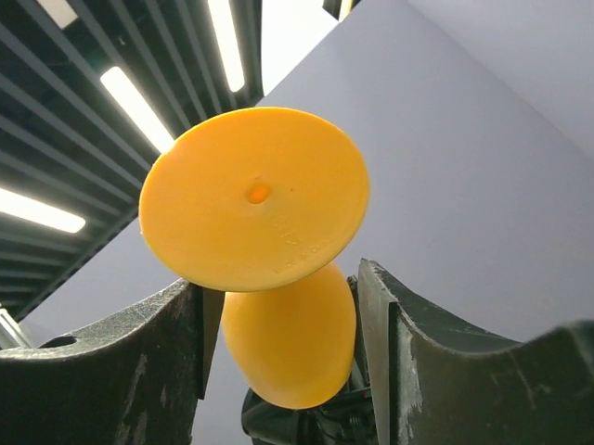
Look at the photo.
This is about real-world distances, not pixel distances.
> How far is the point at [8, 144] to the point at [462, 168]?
The real-world distance between the point at [8, 144] and the point at [462, 168] is approximately 7.3 ft.
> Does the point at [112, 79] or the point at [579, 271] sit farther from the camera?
Between the point at [112, 79] and the point at [579, 271], the more distant from the lens is the point at [112, 79].
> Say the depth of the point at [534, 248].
From the lens, the point at [534, 248] is about 2.5 ft away.
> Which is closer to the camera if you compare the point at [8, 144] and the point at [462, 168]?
Of the point at [8, 144] and the point at [462, 168], nearest the camera position is the point at [462, 168].
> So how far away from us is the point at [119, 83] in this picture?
The z-distance from the camera to the point at [119, 83] is 7.3 ft.
